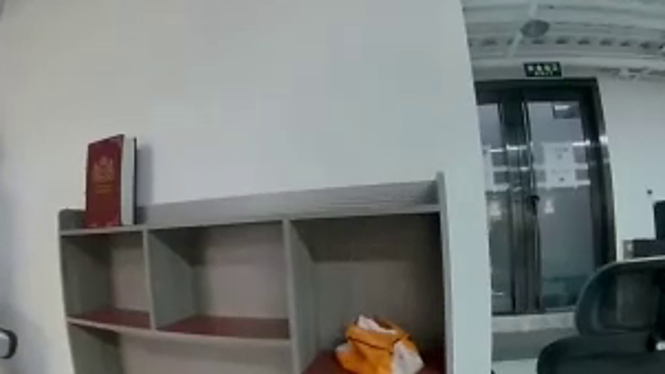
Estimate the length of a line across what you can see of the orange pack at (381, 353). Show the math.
Actual size ~ 13.8 cm
Edges: (345, 341), (422, 367)
Size in the image = sqrt((422 - 345)**2 + (367 - 341)**2) = 81 px
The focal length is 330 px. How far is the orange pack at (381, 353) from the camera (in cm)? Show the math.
Depth = focal length * actual size / size in the image = 330 * 13.8 / 81 = 56.2 cm
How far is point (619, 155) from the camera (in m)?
2.874
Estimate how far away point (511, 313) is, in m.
3.151
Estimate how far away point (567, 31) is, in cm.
249.4
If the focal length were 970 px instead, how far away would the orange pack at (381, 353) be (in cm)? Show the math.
Depth = focal length * actual size / size in the image = 970 * 13.8 / 81 = 165.3 cm
